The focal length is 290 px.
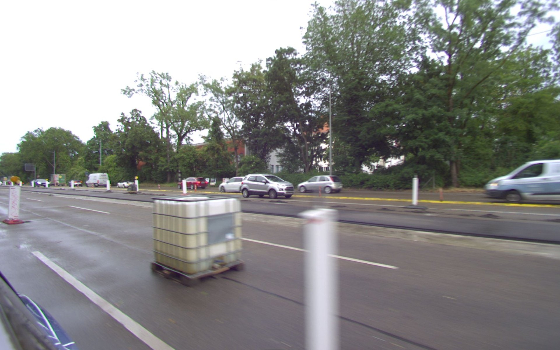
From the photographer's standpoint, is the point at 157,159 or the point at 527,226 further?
the point at 157,159

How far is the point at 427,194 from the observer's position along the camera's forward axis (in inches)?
796

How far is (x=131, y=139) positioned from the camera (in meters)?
45.5

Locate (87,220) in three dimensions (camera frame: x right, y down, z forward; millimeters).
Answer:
(-7184, 1728, 11111)

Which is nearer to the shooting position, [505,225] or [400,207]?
[505,225]

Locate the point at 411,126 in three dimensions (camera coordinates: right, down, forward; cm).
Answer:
(976, -334, 2094)

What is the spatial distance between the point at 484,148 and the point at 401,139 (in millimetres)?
6405

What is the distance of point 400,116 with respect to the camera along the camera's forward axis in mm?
21062

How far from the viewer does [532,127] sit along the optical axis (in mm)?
22589

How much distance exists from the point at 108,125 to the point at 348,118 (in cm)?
6257

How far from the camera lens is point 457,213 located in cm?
1044

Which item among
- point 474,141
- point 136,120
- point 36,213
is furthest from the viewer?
point 136,120

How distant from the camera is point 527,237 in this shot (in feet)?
21.7

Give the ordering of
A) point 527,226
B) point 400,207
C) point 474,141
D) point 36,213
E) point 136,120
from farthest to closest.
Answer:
point 136,120, point 474,141, point 36,213, point 400,207, point 527,226

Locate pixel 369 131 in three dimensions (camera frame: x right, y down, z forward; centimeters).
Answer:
(775, -343, 2404)

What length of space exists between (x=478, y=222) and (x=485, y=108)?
17.5m

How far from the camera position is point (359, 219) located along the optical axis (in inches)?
384

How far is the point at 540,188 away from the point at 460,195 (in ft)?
21.1

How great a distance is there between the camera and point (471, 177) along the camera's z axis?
72.0 feet

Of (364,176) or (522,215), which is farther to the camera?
(364,176)

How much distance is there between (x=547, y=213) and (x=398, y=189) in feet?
41.4

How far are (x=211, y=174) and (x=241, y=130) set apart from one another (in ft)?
29.6

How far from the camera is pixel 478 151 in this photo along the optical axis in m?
23.7
